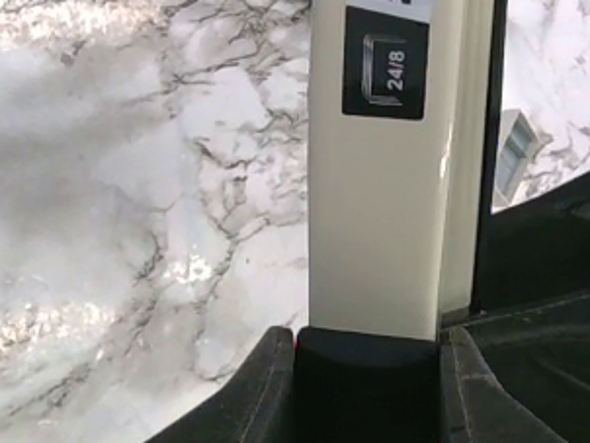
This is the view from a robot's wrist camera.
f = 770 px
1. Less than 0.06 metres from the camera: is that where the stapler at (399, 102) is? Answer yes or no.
No.
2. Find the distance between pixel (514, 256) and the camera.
Depth: 18.0 centimetres.
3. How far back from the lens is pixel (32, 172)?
About 27.5 centimetres from the camera.
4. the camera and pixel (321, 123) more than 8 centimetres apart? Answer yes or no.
Yes.
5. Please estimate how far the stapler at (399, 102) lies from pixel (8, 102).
Straight line: 18.7 centimetres.
